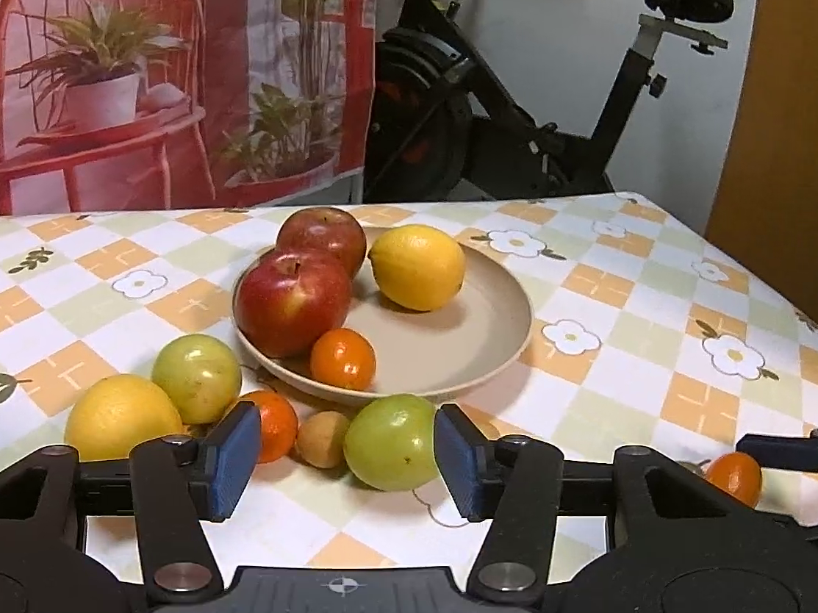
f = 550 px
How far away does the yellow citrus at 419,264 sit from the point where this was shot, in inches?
About 13.6 in from the camera.
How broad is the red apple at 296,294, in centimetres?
Close to 6.8 cm.
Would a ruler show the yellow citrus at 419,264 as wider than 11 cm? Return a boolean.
False
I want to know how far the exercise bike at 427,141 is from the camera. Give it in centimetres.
The camera is 138.8 cm from the exercise bike at 427,141.
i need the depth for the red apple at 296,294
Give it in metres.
The camera is 0.293 m from the red apple at 296,294.
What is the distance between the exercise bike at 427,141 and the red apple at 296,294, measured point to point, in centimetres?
Straight line: 118.3 cm.
